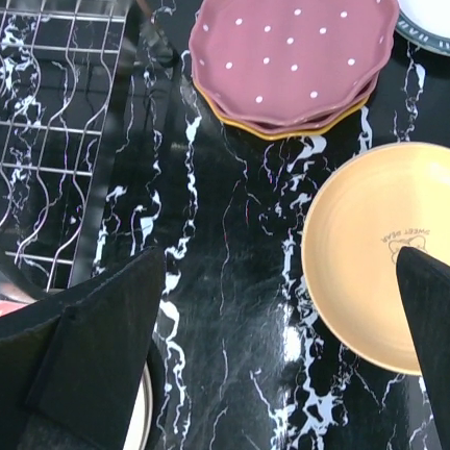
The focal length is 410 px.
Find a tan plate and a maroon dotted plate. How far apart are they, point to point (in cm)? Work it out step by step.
Tan plate: at (420, 195), depth ~ 38.2 cm
Maroon dotted plate: at (293, 33), depth ~ 38.7 cm
Difference in the image plane ~ 19.4 cm
Depth difference = 38.7 - 38.2 = 0.5 cm
Distance = sqrt(difference in the image plane**2 + depth difference**2) = sqrt(19.4**2 + 0.5**2) = 19.4 cm
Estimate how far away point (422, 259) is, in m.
0.125
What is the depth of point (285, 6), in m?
0.397
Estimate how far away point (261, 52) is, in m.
0.390
